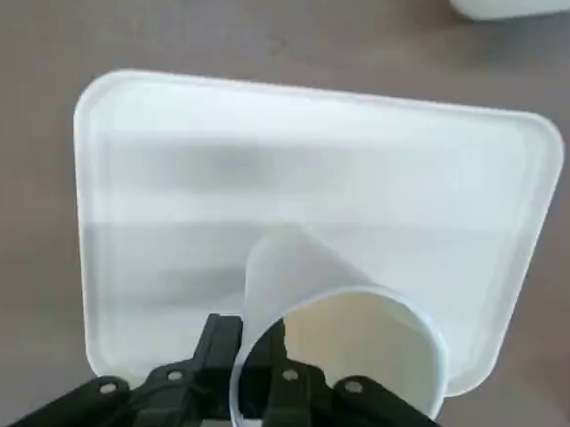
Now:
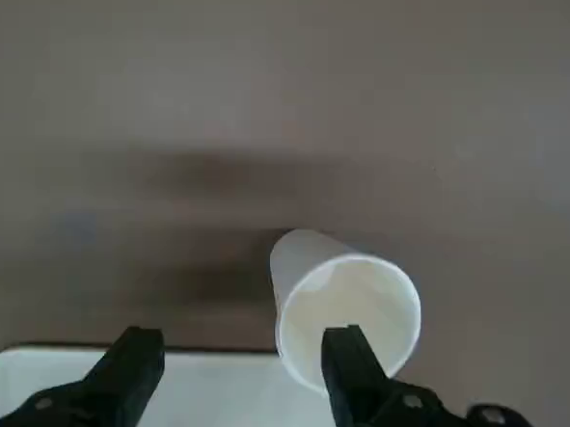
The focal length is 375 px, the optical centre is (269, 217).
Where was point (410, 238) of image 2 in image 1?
out of view
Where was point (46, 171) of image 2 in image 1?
out of view
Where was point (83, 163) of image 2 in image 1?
out of view
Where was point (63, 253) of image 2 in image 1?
out of view
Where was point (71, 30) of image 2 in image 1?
out of view
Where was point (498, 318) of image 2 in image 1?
out of view
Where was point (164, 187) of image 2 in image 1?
out of view
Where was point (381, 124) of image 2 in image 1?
out of view
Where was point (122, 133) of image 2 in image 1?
out of view
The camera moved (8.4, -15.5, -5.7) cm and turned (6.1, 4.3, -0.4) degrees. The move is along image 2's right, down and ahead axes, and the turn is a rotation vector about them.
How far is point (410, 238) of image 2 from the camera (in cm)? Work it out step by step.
Match in image 1: out of view, so can't triangulate
Depth by eye: about 30.3 cm
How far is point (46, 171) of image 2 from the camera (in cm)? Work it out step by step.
Match in image 1: out of view, so can't triangulate
Depth by eye: about 25.3 cm
